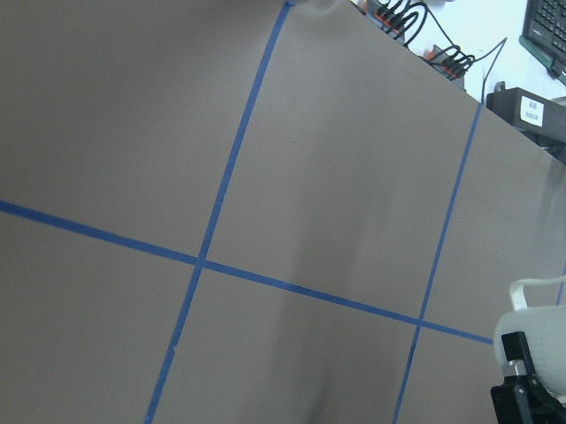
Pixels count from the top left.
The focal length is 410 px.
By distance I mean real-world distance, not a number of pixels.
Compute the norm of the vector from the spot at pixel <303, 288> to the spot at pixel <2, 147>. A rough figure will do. 0.38 m
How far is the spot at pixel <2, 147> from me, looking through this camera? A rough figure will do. 0.39 m
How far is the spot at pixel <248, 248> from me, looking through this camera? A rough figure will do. 0.52 m
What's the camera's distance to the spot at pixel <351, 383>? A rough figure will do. 0.61 m
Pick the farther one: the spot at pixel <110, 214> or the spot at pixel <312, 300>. The spot at pixel <312, 300>
